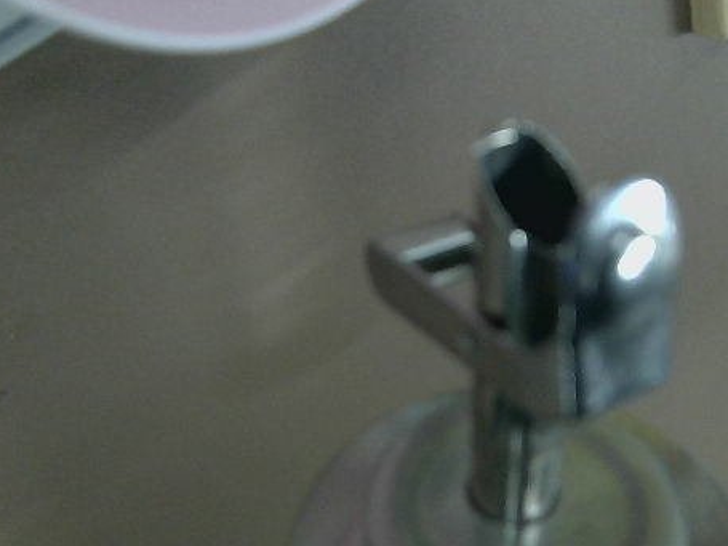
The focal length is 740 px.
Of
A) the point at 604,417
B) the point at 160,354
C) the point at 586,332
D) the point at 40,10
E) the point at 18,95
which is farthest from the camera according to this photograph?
the point at 160,354

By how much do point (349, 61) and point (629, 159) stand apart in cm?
15.2

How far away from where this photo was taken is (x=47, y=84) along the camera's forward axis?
0.631 feet

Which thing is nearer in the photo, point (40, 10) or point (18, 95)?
point (40, 10)

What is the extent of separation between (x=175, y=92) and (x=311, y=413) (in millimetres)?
135

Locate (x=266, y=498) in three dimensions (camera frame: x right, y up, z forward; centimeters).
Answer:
(-3.9, -9.1, 29.7)

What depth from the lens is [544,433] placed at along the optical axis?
0.410 feet

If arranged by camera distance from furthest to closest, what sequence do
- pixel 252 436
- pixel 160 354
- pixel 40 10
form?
1. pixel 252 436
2. pixel 160 354
3. pixel 40 10

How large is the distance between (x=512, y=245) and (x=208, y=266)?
0.495 feet

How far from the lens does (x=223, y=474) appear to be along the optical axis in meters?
0.28

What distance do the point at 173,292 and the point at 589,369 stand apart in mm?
159

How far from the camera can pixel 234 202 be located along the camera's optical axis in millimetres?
233

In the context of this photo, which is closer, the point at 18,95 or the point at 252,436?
the point at 18,95

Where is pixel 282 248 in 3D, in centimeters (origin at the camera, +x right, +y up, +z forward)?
(-2.7, 0.8, 24.9)

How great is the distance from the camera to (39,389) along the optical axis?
0.743 feet

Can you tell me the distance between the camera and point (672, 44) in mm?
304

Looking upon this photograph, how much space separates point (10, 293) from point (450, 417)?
5.14 inches

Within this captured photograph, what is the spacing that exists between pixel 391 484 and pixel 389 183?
0.454ft

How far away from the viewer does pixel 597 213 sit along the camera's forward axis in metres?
0.10

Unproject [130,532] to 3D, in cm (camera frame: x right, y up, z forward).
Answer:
(-8.4, -9.3, 26.8)

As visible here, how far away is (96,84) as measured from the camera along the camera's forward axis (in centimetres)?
19.8

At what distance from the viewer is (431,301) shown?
138 mm

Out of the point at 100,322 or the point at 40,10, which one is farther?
the point at 100,322
